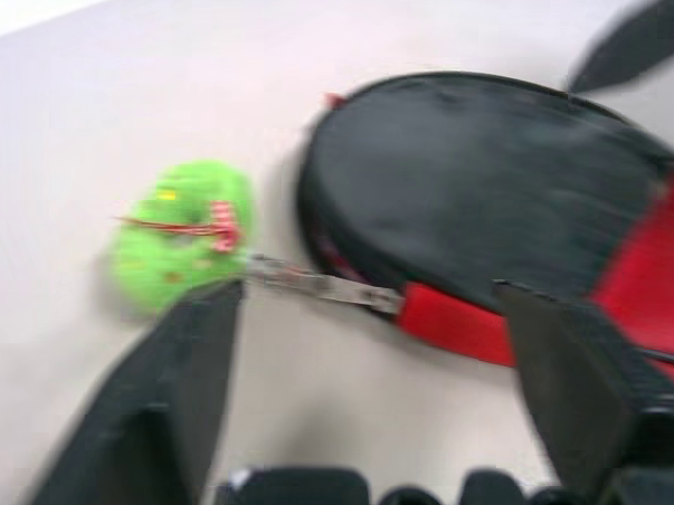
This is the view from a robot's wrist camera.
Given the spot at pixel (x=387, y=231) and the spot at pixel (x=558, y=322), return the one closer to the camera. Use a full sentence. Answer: Between the spot at pixel (x=387, y=231) and the spot at pixel (x=558, y=322), the one that comes first in depth is the spot at pixel (x=558, y=322).
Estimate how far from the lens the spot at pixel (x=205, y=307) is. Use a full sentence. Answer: The distance from the camera to the spot at pixel (x=205, y=307) is 7.9 centimetres.
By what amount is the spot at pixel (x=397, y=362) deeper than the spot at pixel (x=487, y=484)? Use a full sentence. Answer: The depth gap between the spot at pixel (x=487, y=484) and the farther spot at pixel (x=397, y=362) is 9.2 centimetres.
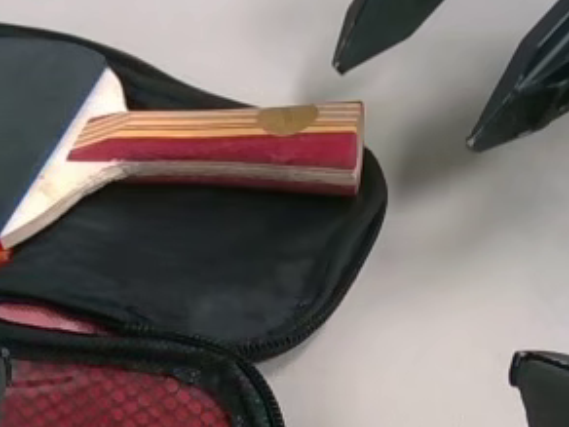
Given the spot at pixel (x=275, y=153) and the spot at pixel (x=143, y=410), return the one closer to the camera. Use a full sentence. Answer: Between the spot at pixel (x=275, y=153) and the spot at pixel (x=143, y=410), the one that comes first in depth is the spot at pixel (x=143, y=410).
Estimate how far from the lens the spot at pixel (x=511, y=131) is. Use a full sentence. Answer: The distance from the camera to the spot at pixel (x=511, y=131) is 21.6 centimetres.
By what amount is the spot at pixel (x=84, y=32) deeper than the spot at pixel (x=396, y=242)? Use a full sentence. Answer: The depth gap between the spot at pixel (x=396, y=242) and the farther spot at pixel (x=84, y=32) is 13.2 centimetres.
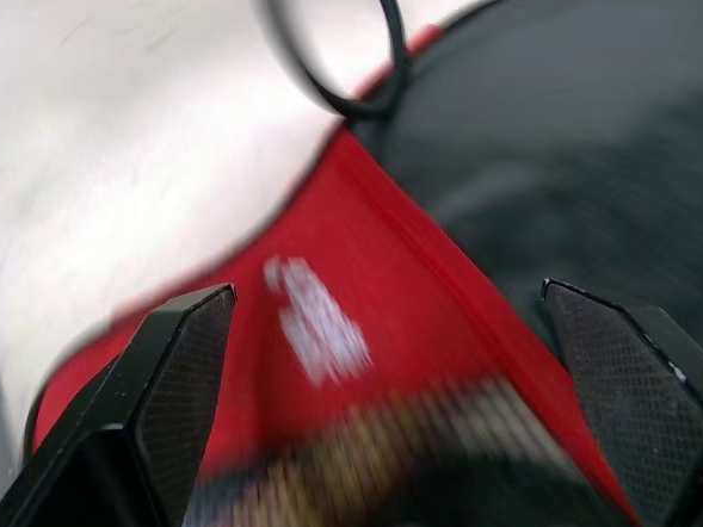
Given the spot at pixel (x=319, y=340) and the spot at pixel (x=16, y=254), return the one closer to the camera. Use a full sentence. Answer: Between the spot at pixel (x=319, y=340) and the spot at pixel (x=16, y=254), the one that comes first in depth is the spot at pixel (x=319, y=340).
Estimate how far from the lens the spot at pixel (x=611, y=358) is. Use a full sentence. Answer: The distance from the camera to the spot at pixel (x=611, y=358) is 8.0 centimetres.
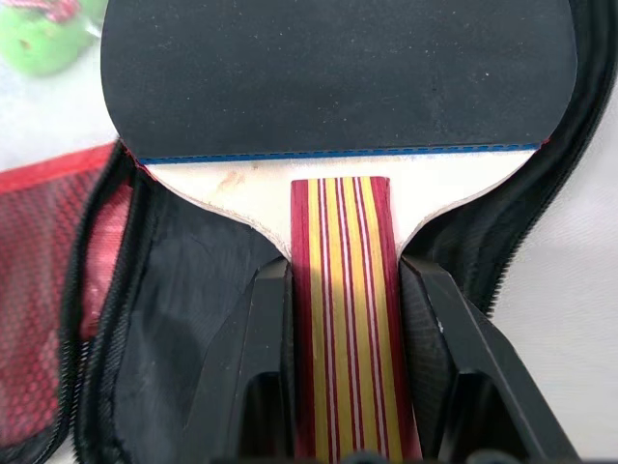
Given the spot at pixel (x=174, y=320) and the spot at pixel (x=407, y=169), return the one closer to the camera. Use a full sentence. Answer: Between the spot at pixel (x=174, y=320) and the spot at pixel (x=407, y=169), the one that comes first in depth is the spot at pixel (x=407, y=169).
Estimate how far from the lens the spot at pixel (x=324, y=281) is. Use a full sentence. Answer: The distance from the camera to the spot at pixel (x=324, y=281) is 8.2 centimetres.
